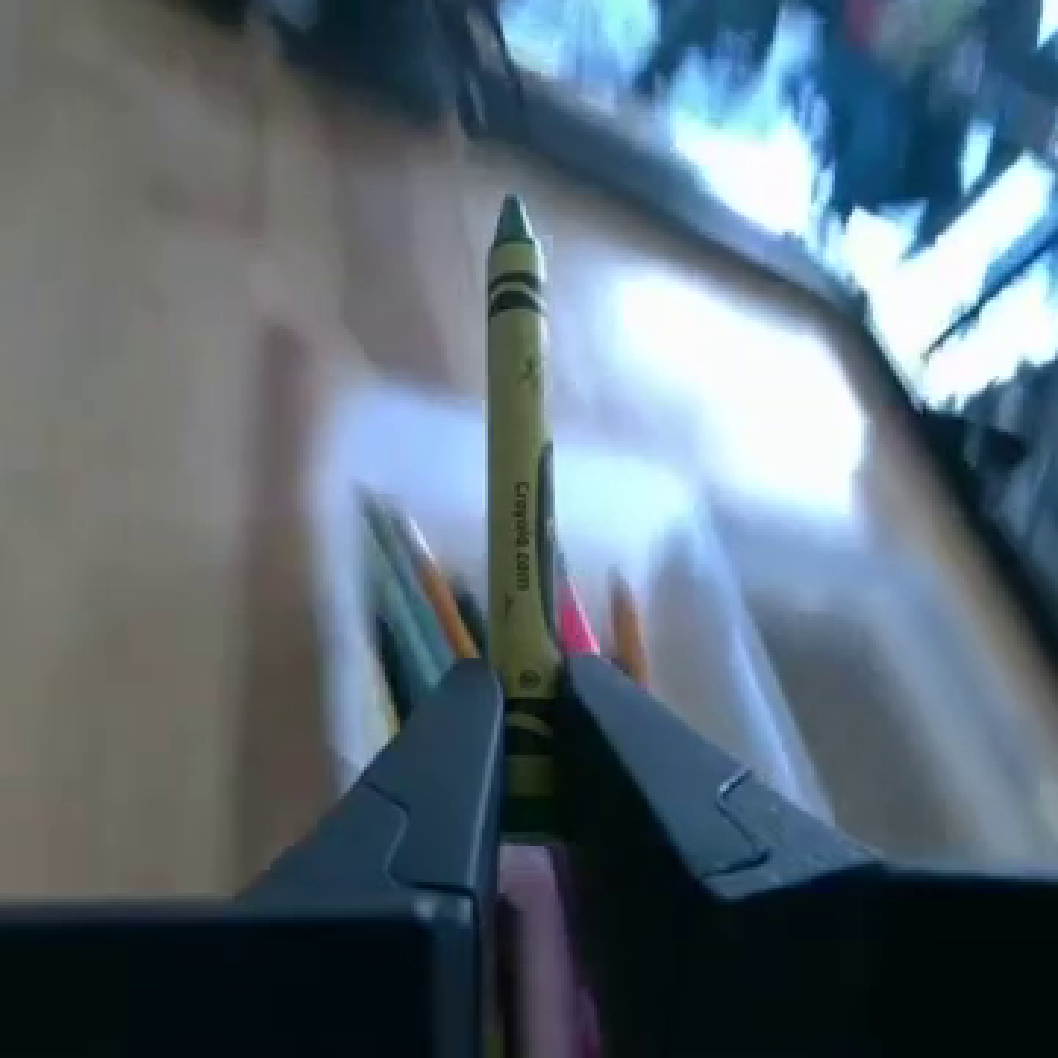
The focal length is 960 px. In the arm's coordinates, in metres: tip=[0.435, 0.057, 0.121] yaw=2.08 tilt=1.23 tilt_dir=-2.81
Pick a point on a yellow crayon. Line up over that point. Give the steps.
Yellow crayon: at (512, 442)
Where the gripper would land: (520, 691)
Gap right in the image ≈ -0.008 m
Gap up in the image ≈ 0.022 m
Image right, in the arm's axes = (cos(yaw), sin(yaw)) = (cos(2.08), sin(2.08)) = (-0.487, 0.873)
Image up, in the arm's axes = (-sin(yaw), cos(yaw)) = (-0.873, -0.487)
Move = gap right × image right + gap up × image up = -0.008 × (-0.487, 0.873) + 0.022 × (-0.873, -0.487) = (-0.015, -0.018) m
Target = tip + move = (0.435, 0.057) + (-0.015, -0.018) = (0.420, 0.039) m
Distance to move = √((-0.015)² + (-0.018)²) = 0.023 m
Lined up before the move (within 0.02 m)? 0.023 ≥ 0.02, so no
